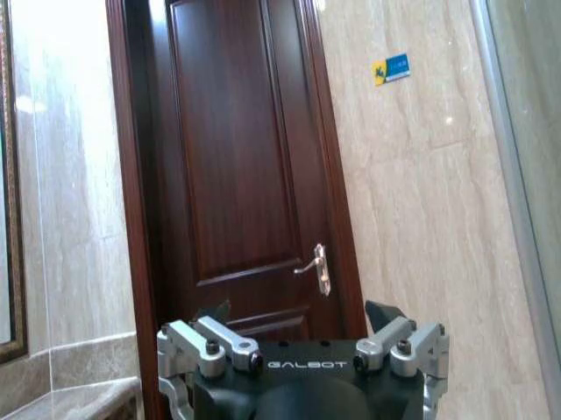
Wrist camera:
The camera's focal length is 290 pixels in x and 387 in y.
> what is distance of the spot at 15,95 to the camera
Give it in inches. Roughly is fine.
43 inches
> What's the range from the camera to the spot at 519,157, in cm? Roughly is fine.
87 centimetres
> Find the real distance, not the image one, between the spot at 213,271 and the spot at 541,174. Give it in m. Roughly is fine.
1.12 metres
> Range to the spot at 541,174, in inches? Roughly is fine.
34 inches
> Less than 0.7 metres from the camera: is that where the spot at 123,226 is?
no
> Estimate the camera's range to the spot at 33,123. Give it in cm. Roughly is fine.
114 centimetres
